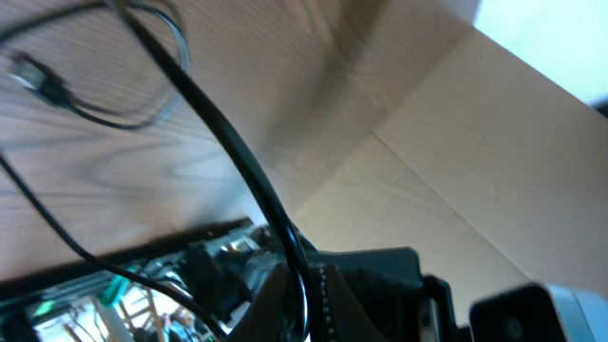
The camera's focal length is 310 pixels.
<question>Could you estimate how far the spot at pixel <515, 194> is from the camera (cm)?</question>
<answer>81.3</answer>
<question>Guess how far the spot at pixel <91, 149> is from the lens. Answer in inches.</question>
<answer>10.4</answer>
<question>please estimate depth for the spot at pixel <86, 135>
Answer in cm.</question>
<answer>24.9</answer>
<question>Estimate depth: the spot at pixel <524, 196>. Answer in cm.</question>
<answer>80.5</answer>
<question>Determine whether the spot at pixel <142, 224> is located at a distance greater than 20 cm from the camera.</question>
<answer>Yes.</answer>
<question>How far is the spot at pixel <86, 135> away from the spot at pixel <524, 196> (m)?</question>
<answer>0.941</answer>
